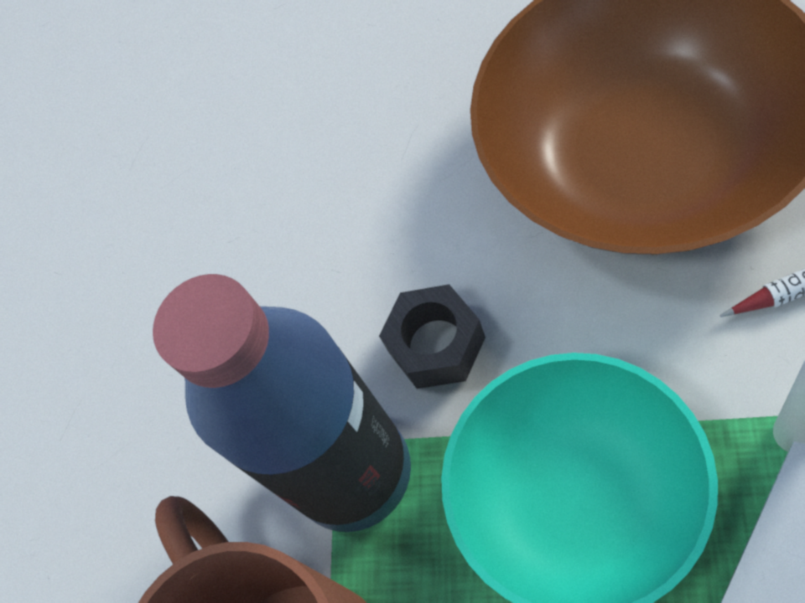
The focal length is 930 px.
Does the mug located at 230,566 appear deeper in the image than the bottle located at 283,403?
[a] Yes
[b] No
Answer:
a
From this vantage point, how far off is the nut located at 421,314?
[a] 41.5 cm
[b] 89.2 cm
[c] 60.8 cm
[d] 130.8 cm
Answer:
a
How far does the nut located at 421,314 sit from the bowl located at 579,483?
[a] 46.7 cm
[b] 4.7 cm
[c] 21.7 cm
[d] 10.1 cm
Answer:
d
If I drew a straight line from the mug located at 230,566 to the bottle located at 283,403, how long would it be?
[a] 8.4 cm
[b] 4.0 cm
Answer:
a
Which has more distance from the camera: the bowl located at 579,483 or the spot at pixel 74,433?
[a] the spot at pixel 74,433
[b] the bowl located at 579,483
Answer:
a
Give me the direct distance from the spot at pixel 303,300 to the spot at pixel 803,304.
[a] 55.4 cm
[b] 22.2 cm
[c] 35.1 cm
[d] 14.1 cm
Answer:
b
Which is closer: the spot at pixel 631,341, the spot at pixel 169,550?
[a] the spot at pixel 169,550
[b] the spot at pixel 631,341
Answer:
a
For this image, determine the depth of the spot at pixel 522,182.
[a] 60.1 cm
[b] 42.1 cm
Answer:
b
